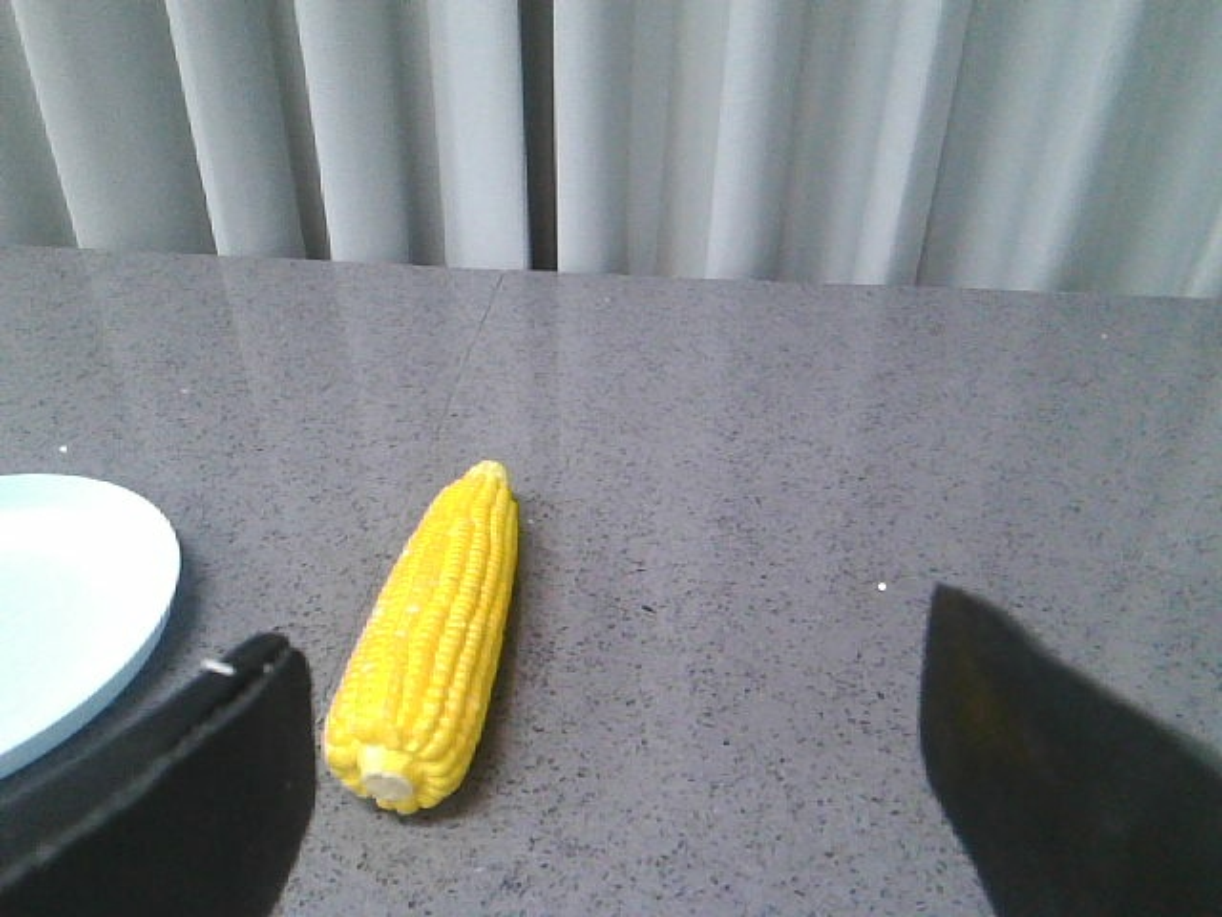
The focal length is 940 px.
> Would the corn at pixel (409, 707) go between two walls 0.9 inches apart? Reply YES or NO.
NO
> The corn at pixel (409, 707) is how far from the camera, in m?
about 0.308 metres
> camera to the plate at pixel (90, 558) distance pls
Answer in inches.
about 16.6 inches
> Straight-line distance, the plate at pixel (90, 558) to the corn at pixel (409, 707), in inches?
about 8.0 inches
